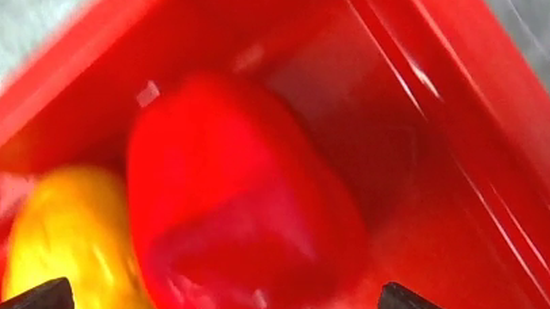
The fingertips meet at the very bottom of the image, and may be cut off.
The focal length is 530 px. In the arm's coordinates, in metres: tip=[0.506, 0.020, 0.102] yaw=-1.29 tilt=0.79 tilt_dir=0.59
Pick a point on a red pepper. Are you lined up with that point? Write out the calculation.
Red pepper: at (248, 228)
Spot straight below the gripper: (234, 284)
Offset right in the picture ≈ 0.004 m
Offset up in the picture ≈ 0.018 m
Picture right, in the arm's axes = (cos(yaw), sin(yaw)) = (cos(-1.29), sin(-1.29)) = (0.277, -0.961)
Picture up, in the arm's axes = (-sin(yaw), cos(yaw)) = (0.961, 0.277)
Move = offset right × picture right + offset up × picture up = 0.004 × (0.277, -0.961) + 0.018 × (0.961, 0.277) = (0.018, 0.001) m
Goal = tip + move = (0.506, 0.020) + (0.018, 0.001) = (0.524, 0.021) m
Distance to move = √(0.018² + 0.001²) = 0.018 m
Lined up (within 0.02 m)? 0.018 < 0.02, so yes
